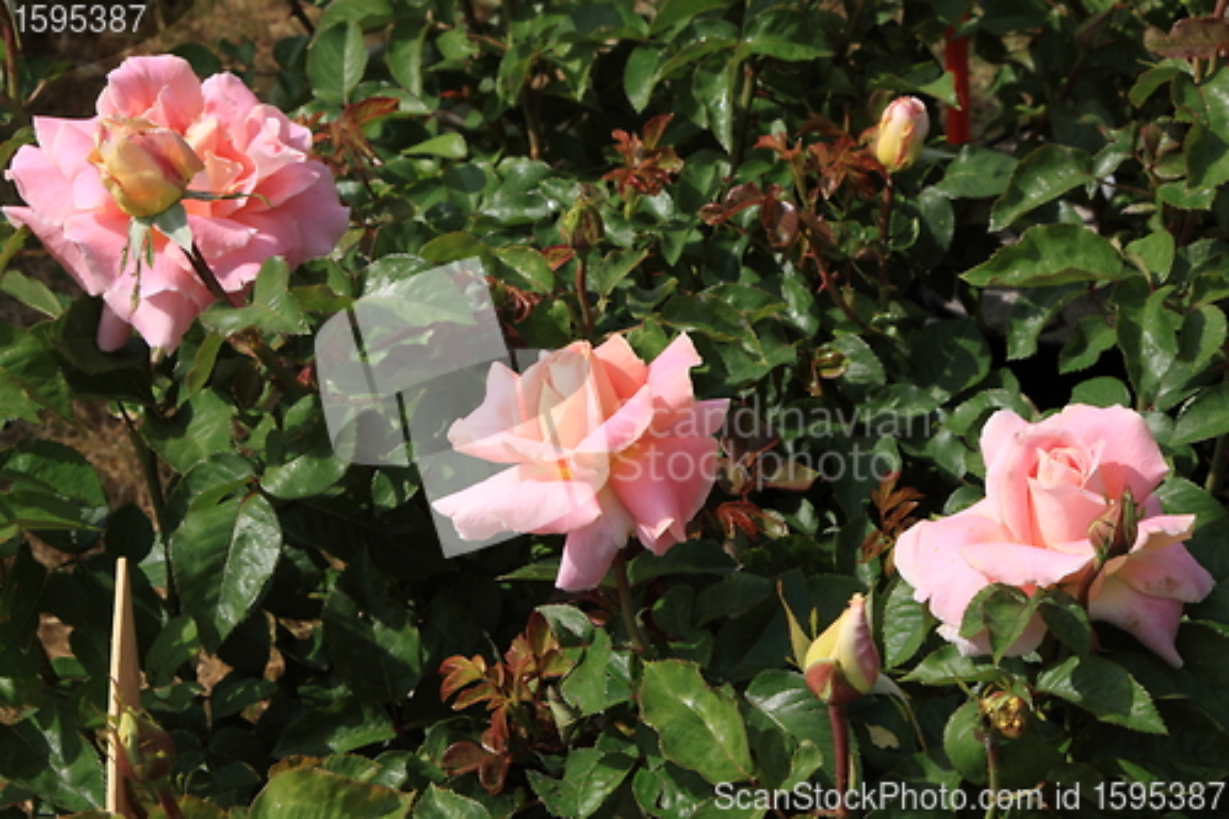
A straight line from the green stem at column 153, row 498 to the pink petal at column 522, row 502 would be 269 mm long.
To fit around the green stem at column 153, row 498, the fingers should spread 7 mm.
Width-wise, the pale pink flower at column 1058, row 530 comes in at 97 mm.
